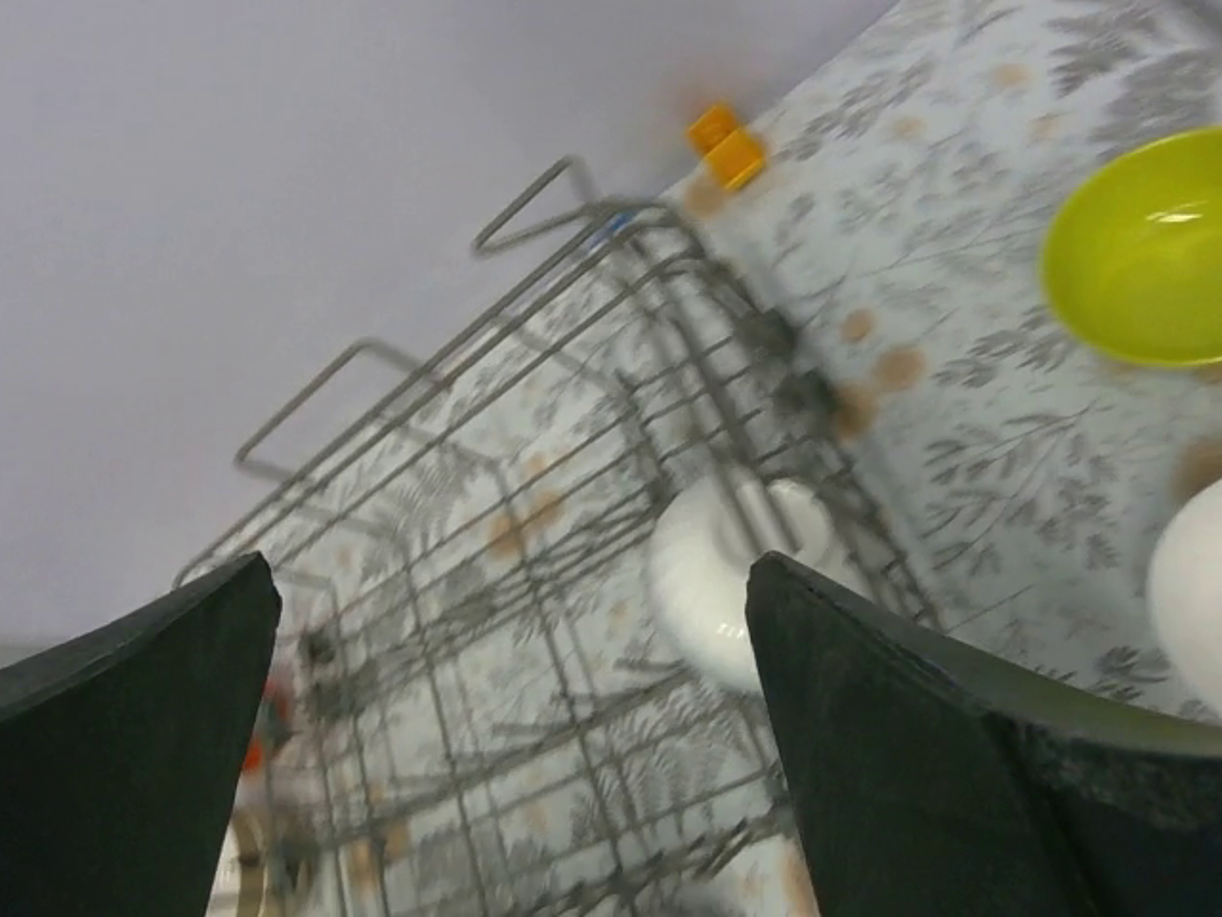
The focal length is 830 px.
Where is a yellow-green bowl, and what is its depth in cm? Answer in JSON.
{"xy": [1177, 258], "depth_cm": 40.1}
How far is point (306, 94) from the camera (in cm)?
49.4
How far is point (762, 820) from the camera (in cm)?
46.8
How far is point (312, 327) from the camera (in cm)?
66.2
